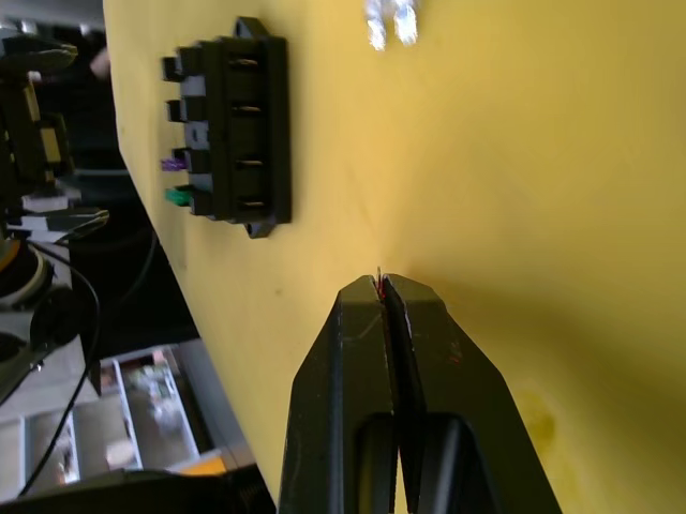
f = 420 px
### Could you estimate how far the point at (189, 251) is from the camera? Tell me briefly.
It's about 12.4 in away.

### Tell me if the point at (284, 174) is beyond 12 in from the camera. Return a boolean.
False

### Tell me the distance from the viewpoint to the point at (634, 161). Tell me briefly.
Roughly 2.5 in.

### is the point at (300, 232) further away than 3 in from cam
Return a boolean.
True

